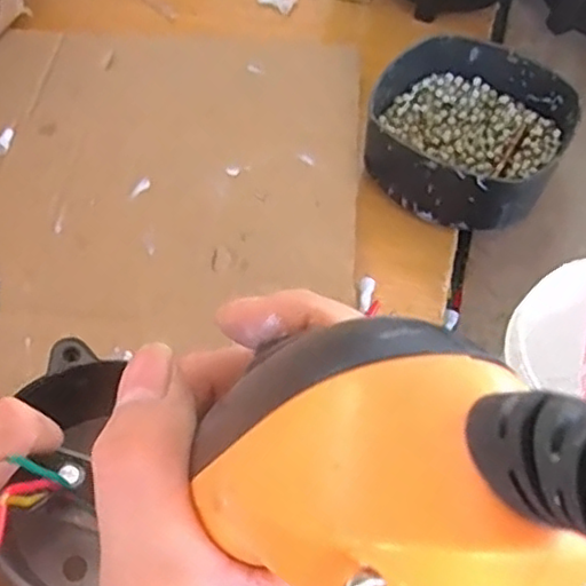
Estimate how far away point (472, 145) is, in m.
0.432
